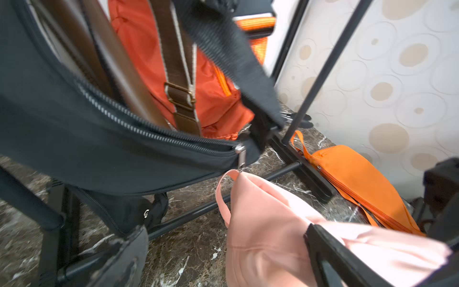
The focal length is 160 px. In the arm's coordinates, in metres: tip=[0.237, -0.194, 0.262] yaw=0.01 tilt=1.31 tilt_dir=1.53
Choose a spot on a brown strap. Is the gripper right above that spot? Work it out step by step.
Brown strap: pixel (177, 45)
Spot straight below the gripper: below the image
Error right in the image ≈ -0.058 m
Error up in the image ≈ 0.126 m
Image right, in the arm's axes = (cos(yaw), sin(yaw)) = (cos(0.01), sin(0.01)) = (1.000, 0.010)
Image up, in the arm's axes = (-sin(yaw), cos(yaw)) = (-0.010, 1.000)
Move = error right × image right + error up × image up = -0.058 × (1.000, 0.010) + 0.126 × (-0.010, 1.000) = (-0.059, 0.125) m
Target = tip + move = (0.237, -0.194) + (-0.059, 0.125) = (0.178, -0.069) m
Length of the move = √((-0.059)² + 0.125²) = 0.138 m
Lined up (within 0.02 m)? 0.138 ≥ 0.02, so no
